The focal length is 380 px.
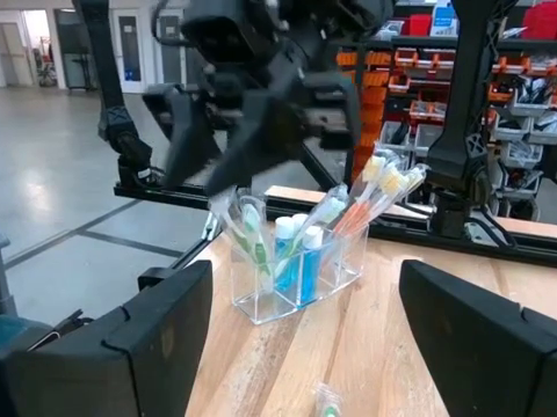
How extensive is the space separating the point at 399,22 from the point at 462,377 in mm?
2465

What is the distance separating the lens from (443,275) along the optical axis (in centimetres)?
9.2

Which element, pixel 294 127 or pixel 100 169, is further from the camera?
pixel 100 169

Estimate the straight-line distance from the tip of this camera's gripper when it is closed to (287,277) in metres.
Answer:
0.333

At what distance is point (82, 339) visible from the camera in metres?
0.060

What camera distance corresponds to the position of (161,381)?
0.070 meters

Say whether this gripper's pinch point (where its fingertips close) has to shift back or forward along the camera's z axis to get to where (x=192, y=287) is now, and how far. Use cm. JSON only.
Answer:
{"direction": "back", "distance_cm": 2.5}

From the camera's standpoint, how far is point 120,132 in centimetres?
69.4

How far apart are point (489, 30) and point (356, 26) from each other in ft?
0.818

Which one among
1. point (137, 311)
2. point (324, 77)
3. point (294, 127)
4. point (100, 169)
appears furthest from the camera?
point (100, 169)

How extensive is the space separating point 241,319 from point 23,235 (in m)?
2.425

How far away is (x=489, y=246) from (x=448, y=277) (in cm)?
56.4

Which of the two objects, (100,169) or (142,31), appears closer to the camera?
(100,169)

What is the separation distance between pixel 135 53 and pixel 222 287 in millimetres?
5818

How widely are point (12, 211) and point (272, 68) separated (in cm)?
303.1

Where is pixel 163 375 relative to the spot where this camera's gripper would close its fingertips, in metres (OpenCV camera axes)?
(-0.030, 0.013, -0.039)

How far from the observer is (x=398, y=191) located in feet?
1.392

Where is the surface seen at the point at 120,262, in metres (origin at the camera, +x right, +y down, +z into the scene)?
(-0.882, 0.301, 2.051)

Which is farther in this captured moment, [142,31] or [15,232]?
[142,31]

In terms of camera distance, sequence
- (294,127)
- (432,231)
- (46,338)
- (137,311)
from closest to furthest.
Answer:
(137,311), (294,127), (46,338), (432,231)

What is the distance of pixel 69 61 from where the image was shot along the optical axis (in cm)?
549.7

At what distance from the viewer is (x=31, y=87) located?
5.742 meters

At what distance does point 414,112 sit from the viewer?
2093 millimetres

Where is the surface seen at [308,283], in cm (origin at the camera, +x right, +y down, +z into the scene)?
(3.4, 8.8, 44.0)

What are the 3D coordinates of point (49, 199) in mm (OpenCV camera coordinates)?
(-1768, -66, 2821)

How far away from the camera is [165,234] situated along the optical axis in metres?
2.384

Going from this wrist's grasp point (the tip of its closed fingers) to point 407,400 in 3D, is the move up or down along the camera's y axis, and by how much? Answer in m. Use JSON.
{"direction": "down", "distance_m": 0.151}
